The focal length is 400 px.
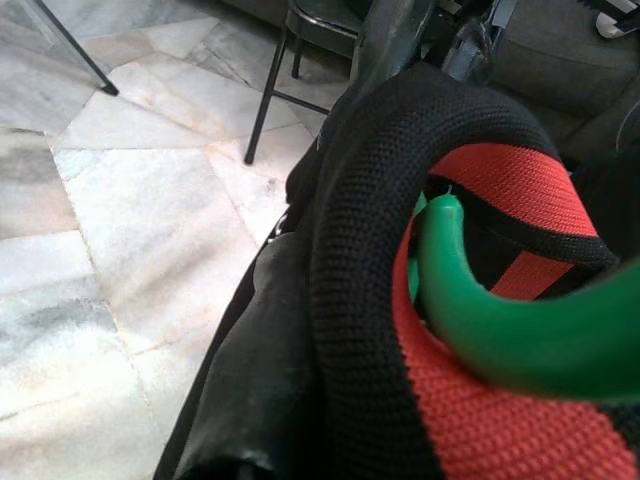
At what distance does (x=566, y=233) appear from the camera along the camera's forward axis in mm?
78

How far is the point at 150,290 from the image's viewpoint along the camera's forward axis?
786 millimetres

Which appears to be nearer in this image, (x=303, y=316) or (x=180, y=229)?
(x=303, y=316)

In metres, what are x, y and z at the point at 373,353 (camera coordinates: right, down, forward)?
(0.008, 0.017, 0.063)

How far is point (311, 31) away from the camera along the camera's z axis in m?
0.75

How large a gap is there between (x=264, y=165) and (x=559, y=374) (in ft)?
3.35

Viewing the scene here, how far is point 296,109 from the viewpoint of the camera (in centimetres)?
118.8

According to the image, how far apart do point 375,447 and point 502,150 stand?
5.6 centimetres

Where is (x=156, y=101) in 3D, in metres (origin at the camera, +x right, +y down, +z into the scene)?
(-0.430, -0.382, 1.047)

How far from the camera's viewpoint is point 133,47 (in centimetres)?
113.5

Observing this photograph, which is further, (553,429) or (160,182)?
(160,182)

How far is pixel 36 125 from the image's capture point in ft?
2.99

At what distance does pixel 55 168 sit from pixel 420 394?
40.01 inches

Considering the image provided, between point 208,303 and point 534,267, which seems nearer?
point 534,267

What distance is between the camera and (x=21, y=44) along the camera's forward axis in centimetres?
102.9

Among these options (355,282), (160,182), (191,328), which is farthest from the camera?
(160,182)

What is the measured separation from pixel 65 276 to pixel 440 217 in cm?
84.8

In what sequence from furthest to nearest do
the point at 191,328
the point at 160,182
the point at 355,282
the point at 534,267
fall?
the point at 160,182, the point at 191,328, the point at 534,267, the point at 355,282

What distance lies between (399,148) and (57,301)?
2.731ft

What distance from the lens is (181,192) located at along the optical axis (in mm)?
924

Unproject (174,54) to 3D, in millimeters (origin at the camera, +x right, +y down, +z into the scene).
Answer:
(-426, -564, 1164)

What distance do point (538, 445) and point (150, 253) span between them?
856mm

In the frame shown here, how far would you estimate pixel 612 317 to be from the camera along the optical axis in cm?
5.7
